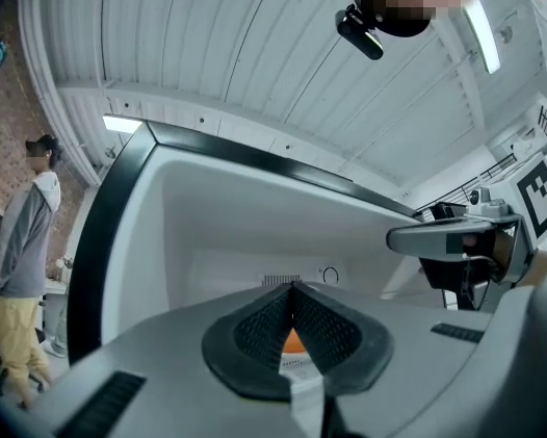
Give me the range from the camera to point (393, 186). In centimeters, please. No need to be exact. ~251 centimeters
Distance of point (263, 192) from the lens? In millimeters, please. ~118 millimeters
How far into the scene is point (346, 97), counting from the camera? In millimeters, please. ~1279 millimeters
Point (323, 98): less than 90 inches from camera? yes
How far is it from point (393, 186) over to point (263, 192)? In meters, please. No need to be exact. ~3.39 meters
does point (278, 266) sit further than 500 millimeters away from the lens no
